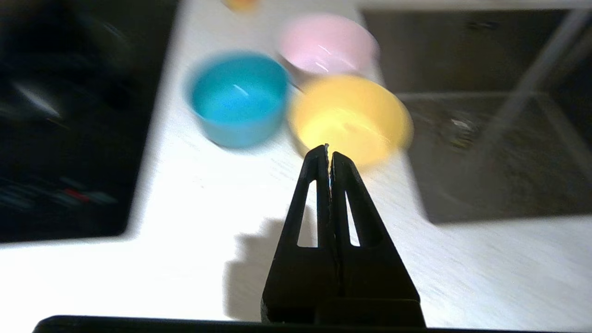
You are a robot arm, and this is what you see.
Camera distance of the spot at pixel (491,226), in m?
0.308
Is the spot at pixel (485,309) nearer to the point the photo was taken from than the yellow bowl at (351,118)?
yep
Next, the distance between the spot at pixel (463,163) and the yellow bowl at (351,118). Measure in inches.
5.5
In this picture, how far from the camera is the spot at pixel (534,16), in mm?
531
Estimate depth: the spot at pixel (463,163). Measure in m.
0.347
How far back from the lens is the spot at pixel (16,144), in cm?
33.0
